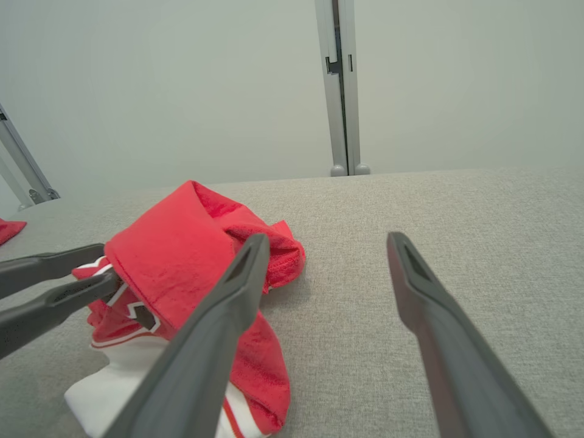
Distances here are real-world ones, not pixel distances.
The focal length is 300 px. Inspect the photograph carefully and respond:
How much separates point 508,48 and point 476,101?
0.115m

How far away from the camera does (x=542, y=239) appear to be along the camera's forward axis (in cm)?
26.1

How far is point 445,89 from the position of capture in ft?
2.127

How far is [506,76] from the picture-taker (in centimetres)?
60.5

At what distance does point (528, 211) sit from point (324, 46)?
1.826 feet

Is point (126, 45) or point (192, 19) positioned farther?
point (126, 45)

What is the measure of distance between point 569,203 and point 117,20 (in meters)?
0.950

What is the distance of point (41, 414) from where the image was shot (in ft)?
0.708

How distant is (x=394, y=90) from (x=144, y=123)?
672 mm

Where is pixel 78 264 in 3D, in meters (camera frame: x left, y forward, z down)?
(0.134, 0.198, 0.029)

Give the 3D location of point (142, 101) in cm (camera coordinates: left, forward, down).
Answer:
(39.9, 82.5, -31.3)

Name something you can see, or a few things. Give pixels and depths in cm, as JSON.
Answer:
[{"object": "metal post", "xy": [341, 92], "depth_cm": 71.7}]

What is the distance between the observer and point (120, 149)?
923 millimetres

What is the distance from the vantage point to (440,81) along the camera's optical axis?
0.641m

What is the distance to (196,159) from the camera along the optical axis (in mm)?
888

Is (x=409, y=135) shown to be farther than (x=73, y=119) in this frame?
No

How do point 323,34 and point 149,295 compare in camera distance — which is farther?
point 323,34

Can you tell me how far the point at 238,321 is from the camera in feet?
0.270
